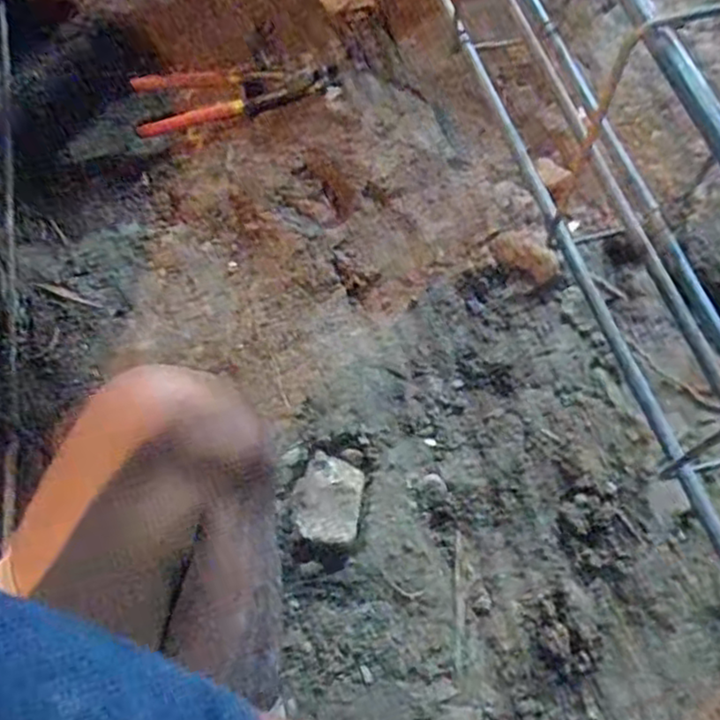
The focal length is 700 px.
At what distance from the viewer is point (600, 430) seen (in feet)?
2.163

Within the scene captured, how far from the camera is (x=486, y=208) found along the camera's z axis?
0.749m

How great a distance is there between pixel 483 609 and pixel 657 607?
5.74 inches

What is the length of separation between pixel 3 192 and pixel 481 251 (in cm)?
56.1

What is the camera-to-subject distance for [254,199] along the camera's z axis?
0.771 meters

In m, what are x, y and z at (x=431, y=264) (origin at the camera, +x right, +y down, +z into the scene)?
(0.076, -0.101, 0.742)

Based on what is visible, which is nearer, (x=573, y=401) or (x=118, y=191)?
(x=573, y=401)

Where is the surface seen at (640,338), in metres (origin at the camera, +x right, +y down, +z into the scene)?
(0.280, -0.022, 0.700)

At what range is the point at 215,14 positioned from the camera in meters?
0.996

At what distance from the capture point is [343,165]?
77.4 centimetres

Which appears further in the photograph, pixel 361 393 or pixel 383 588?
pixel 361 393

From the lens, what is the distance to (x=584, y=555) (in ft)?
2.033

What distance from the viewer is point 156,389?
40.4 cm

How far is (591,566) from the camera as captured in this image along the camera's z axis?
61.6cm

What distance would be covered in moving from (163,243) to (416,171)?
28.8cm

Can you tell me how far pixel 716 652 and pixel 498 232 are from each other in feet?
1.429

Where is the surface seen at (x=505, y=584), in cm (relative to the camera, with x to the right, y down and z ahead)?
(12.7, 19.7, 61.3)

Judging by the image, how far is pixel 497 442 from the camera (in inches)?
25.81

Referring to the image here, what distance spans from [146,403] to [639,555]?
44.5cm

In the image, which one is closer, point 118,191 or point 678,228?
point 678,228

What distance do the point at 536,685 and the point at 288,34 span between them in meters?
0.940

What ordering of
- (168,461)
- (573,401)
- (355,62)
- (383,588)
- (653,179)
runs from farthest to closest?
(355,62)
(653,179)
(573,401)
(383,588)
(168,461)

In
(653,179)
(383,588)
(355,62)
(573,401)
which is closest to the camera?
(383,588)
